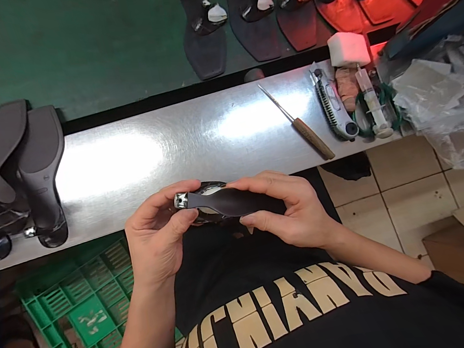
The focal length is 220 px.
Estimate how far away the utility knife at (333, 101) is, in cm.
41.6
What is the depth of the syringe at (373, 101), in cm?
41.1
